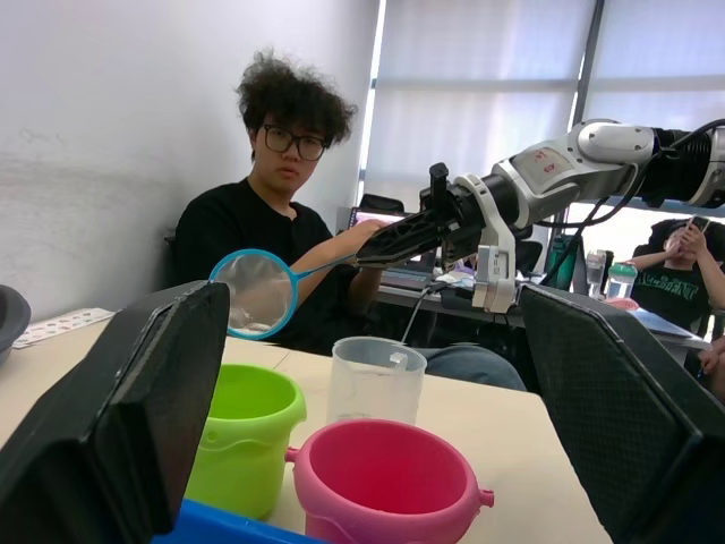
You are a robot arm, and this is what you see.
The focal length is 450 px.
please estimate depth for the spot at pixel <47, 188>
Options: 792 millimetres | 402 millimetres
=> 792 millimetres
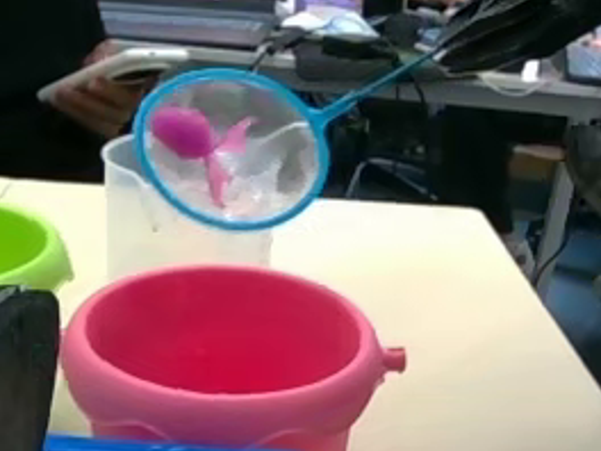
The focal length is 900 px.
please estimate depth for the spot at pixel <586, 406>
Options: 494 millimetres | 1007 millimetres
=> 494 millimetres
